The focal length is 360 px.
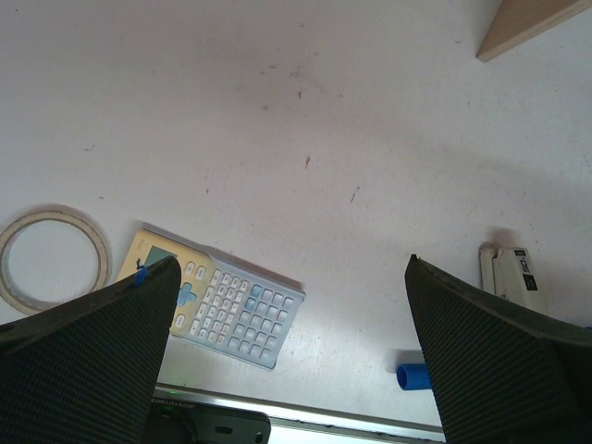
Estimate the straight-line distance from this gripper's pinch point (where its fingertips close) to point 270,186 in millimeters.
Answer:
200

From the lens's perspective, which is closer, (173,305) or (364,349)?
(173,305)

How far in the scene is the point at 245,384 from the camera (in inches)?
13.77

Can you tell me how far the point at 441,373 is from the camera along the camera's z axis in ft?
0.375

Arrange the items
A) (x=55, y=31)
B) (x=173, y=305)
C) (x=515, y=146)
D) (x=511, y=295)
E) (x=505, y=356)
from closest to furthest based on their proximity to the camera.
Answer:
(x=505, y=356), (x=173, y=305), (x=55, y=31), (x=511, y=295), (x=515, y=146)

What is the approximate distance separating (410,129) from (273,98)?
13.9cm

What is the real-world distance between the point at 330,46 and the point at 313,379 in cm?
32.4

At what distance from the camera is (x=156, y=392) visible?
1.101ft

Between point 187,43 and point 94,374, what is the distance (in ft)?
1.016

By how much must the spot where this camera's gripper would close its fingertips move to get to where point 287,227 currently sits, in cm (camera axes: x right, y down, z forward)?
(-0.7, -1.3, 19.7)

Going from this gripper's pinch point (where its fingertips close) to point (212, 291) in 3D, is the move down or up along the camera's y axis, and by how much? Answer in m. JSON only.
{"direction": "down", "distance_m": 0.045}

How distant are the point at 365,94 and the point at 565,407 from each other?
1.073 ft

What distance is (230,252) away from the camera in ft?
1.112

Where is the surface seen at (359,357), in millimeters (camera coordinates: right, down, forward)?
(64, 138, 368)

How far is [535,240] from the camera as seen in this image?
1.292ft

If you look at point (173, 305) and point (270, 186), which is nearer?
point (173, 305)

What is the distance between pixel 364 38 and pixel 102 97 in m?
0.247

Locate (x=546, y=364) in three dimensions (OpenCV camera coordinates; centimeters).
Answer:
(4.7, 2.7, 6.8)

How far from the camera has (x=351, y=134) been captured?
35.1cm

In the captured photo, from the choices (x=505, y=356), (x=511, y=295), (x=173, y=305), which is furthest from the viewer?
(x=511, y=295)

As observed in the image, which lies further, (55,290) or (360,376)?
(360,376)

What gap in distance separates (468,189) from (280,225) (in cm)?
20.0

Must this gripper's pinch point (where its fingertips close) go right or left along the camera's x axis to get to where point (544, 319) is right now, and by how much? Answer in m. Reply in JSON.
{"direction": "right", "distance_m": 0.061}

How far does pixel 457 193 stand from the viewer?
37.4 cm

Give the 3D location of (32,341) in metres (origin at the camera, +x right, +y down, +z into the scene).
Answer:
(-0.049, 0.022, 0.066)

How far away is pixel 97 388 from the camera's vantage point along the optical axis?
0.285 feet

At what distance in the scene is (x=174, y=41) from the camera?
1.046 feet
